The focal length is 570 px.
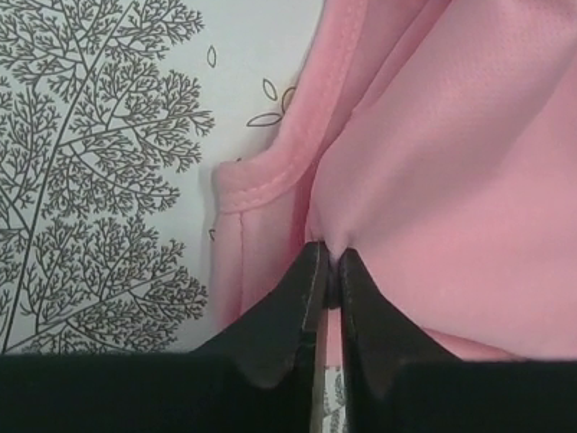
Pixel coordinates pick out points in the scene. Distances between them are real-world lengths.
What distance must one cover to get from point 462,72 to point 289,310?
7.8 cm

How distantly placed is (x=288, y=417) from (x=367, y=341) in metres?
0.025

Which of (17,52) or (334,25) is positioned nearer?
(17,52)

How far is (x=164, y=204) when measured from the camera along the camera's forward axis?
157mm

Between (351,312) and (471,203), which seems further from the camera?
(471,203)

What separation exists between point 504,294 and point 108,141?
0.416 ft

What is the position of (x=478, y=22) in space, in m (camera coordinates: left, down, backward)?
(-0.048, -0.049, -0.137)

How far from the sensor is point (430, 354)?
0.078m

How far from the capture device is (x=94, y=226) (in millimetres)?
150

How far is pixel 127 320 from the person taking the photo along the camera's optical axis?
15.7 cm

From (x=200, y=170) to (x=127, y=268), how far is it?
0.033m

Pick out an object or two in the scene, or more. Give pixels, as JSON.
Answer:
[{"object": "cloth", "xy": [534, 128]}]

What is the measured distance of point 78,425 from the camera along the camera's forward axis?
0.033 m

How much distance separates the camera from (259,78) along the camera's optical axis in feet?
0.540

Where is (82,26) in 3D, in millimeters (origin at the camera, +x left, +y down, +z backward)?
(51, -48, -143)

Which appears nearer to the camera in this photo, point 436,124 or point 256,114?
point 436,124

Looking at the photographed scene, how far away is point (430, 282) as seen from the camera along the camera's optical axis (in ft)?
0.546

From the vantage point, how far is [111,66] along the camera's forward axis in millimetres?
147
